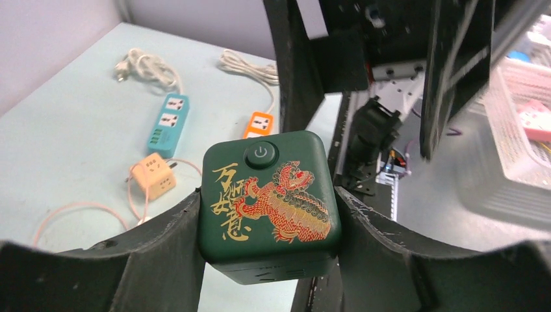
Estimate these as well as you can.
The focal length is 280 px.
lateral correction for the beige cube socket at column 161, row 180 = Left.
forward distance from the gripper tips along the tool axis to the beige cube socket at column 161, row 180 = 21cm.
